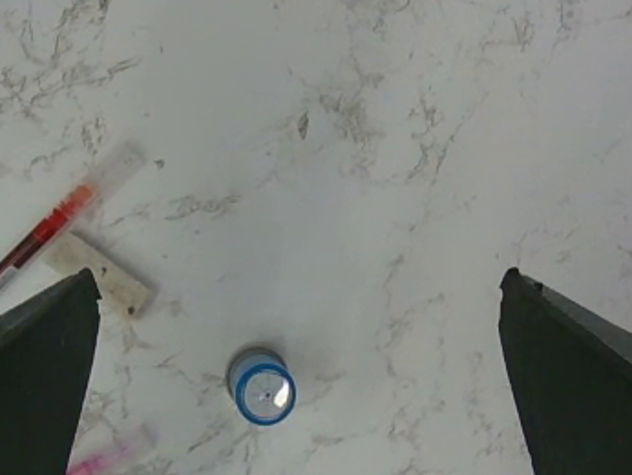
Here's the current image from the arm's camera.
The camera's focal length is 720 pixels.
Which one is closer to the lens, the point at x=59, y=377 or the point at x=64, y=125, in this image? The point at x=59, y=377
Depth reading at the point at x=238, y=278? 38.6 cm
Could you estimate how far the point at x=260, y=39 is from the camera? 39.3 cm
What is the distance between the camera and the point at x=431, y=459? 40.0 cm
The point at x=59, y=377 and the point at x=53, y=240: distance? 25.7 cm
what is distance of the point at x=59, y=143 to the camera 37.4 cm
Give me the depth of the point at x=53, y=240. 36.8 cm
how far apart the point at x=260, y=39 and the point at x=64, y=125 11.6 cm
